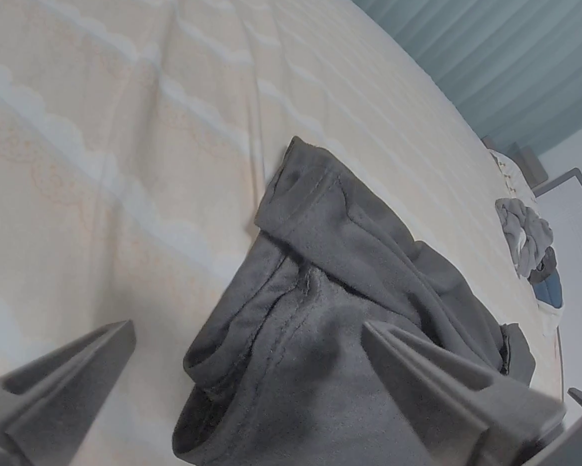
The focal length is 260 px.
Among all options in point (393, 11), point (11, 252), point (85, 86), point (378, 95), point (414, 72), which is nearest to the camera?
point (11, 252)

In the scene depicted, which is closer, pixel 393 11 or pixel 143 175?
pixel 143 175

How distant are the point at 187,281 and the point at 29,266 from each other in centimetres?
6.4

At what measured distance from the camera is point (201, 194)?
12.3 cm

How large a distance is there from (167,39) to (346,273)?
0.198 metres

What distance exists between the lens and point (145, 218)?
0.327 ft

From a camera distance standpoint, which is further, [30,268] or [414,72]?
[414,72]

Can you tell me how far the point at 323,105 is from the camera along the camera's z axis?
0.777 feet

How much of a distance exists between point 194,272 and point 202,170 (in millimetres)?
55

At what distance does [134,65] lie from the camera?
11.8cm

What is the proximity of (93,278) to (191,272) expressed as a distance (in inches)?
1.59

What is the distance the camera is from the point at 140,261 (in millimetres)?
93

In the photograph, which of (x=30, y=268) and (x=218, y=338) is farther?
(x=218, y=338)

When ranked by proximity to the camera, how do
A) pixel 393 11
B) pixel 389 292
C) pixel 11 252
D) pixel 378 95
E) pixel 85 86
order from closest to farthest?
pixel 11 252, pixel 85 86, pixel 389 292, pixel 378 95, pixel 393 11

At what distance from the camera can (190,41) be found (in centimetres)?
15.7

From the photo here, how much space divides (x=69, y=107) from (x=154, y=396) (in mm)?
137

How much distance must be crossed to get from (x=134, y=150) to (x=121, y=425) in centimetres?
11.7

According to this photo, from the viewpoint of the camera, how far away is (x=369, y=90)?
34.1cm

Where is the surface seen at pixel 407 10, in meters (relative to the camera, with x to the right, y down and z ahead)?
(0.666, -1.116, 1.024)

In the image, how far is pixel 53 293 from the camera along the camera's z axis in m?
0.069

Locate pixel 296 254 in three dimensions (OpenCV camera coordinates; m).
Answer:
(0.003, 0.011, 0.138)

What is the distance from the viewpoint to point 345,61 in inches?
13.34

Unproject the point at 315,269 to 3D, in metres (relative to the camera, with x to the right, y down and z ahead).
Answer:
(0.013, 0.020, 0.140)
